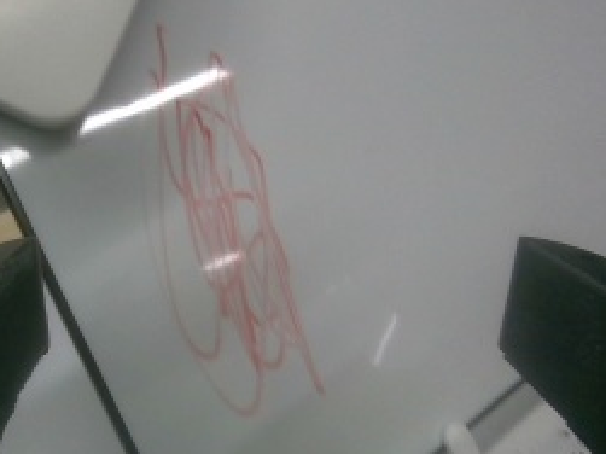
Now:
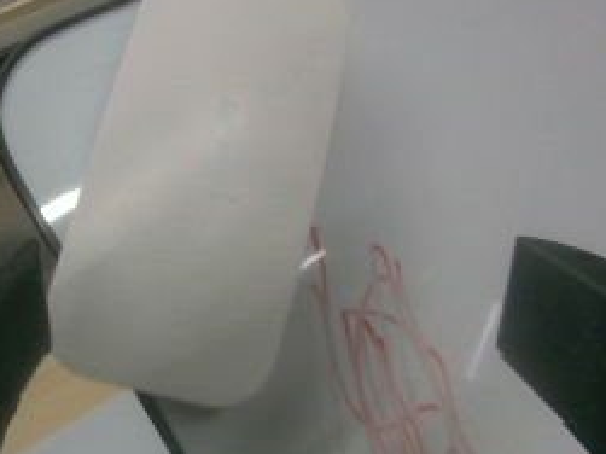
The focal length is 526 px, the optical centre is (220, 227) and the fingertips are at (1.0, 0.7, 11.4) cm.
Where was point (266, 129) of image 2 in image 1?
out of view
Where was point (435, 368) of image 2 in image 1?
[254, 166]
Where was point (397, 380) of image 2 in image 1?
[218, 166]
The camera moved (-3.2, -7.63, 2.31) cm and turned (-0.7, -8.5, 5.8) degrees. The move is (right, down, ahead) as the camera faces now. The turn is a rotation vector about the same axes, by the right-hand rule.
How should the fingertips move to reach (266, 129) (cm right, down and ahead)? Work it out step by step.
Same point in image 1: out of view, so can't triangulate
Depth ≈ 16.4 cm
Right of the camera = (x − centre x) × depth ÷ focal length = (266 − 220) × 16.4 ÷ 526 = 1.4 cm
Down from the camera = (y − centre y) × depth ÷ focal length = (129 − 227) × 16.4 ÷ 526 = -3.1 cm
Offset = (right, down, depth) − fingertips = (1.4, -3.1, 16.4) − (1.0, 0.7, 11.4) = (0.4, -3.8, 5.0) cm
Between the fingers? no
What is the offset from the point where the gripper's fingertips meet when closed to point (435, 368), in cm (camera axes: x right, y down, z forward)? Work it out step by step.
Same point in image 1: (254, 166)
Lens distortion: small
Corrected for the turn = (254, 166) rotated by (0.7, 8.5, -5.8) degrees = (327, 151)
Parallax in y = 151 − 368 = -217 px
Pixels from centre = 151 − 227 = -76 px
Depth = (focal length × move down − pixels from centre × move ahead) ÷ parallax = (526 × (-7.63) − (-76) × 2.31) ÷ (-217) = (-4013.38 − (-175.56)) ÷ (-217) = -3837.82 ÷ (-217) = 17.7 cm
Right of the camera = (x − centre x) × depth ÷ focal length = (435 − 220) × 17.7 ÷ 526 = 7.2 cm
Down from the camera = (y − centre y) × depth ÷ focal length = (368 − 227) × 17.7 ÷ 526 = 4.7 cm
Offset = (right, down, depth) − fingertips = (7.2, 4.7, 17.7) − (1.0, 0.7, 11.4) = (6.2, 4.0, 6.3) cm
Between the fingers? no
